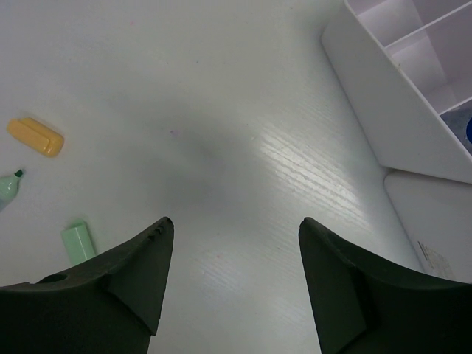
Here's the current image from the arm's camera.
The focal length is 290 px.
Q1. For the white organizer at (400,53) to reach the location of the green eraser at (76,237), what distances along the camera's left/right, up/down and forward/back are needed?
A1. Left 30.9 cm, then down 17.4 cm, then forward 1.3 cm.

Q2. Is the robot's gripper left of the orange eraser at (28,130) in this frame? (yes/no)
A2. No.

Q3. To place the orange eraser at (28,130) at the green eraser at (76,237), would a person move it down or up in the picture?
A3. Down.

